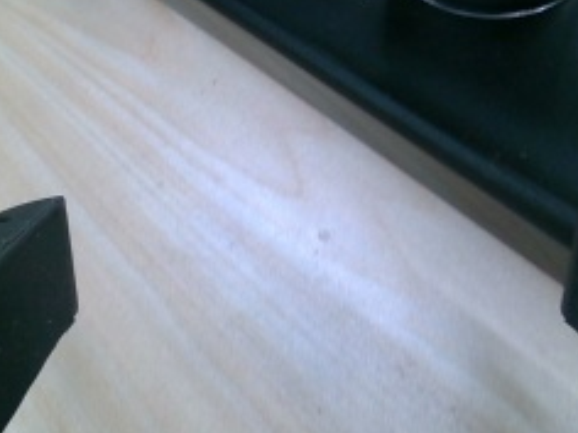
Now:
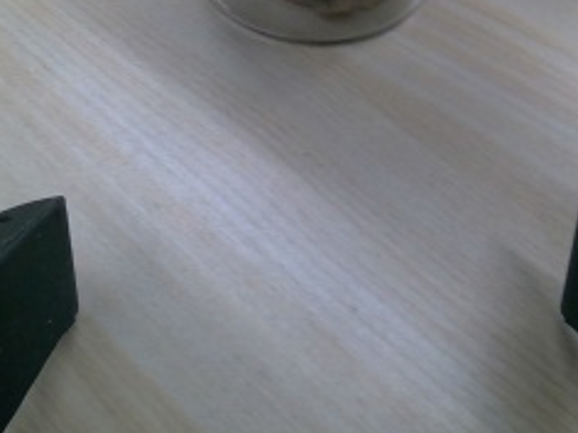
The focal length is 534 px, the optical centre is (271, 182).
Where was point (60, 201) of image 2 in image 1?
on the gripper
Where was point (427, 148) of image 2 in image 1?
out of view
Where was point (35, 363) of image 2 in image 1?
on the gripper
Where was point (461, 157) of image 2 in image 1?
out of view
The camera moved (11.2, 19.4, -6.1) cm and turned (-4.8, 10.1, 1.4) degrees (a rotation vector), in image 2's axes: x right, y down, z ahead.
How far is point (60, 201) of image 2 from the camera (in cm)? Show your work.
In image 1: it moves with the camera, so can't triangulate
Depth ≈ 7.9 cm
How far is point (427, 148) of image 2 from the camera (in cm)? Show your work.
In image 1: out of view, so can't triangulate
Depth ≈ 11.9 cm
